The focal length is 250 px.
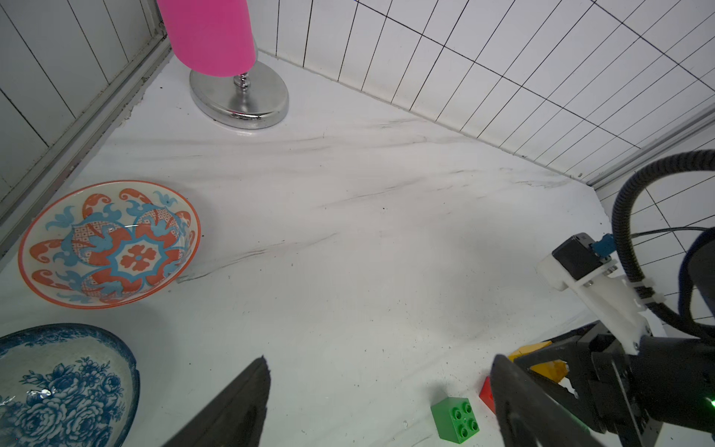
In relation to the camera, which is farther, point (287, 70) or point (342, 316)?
point (287, 70)

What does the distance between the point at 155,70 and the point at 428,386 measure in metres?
0.59

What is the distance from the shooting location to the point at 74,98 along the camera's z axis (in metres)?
0.34

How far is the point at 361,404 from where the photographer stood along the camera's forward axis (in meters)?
0.29

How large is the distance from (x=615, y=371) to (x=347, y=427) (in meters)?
0.24

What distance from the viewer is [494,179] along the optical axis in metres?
0.59

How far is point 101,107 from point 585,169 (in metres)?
1.08

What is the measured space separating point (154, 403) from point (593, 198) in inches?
40.25

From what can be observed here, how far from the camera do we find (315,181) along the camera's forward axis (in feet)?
1.31

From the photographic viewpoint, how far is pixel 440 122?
619 millimetres

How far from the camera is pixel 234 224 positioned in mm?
322

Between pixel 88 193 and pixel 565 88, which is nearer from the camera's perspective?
pixel 88 193

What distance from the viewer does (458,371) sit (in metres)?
0.34

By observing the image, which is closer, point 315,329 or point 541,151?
point 315,329

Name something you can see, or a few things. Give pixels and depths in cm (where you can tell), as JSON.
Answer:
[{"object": "orange-patterned bowl", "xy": [108, 244], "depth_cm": 25.6}, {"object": "green cube", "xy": [456, 420]}, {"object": "blue floral bowl", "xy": [65, 383]}]

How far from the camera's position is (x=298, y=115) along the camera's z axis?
44.6 centimetres

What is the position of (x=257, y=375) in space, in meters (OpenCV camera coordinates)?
(-0.038, 0.047, 0.084)

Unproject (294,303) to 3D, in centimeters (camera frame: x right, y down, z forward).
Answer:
(-9.1, 9.0, 30.7)
